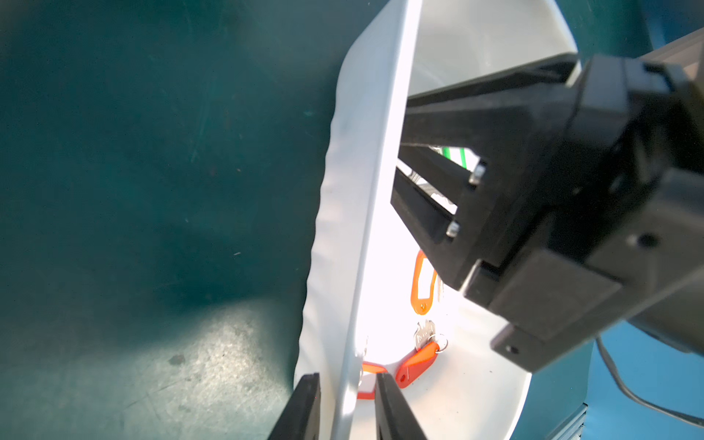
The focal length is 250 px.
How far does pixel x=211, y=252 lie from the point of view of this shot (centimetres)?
11.1 cm
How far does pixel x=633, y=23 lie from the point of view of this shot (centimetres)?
35.4 cm
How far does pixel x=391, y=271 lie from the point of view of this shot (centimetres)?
17.0 cm
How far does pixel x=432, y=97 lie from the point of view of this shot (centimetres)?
9.3 cm
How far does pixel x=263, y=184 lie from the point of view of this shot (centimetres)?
11.9 cm
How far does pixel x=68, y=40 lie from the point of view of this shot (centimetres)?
8.0 cm
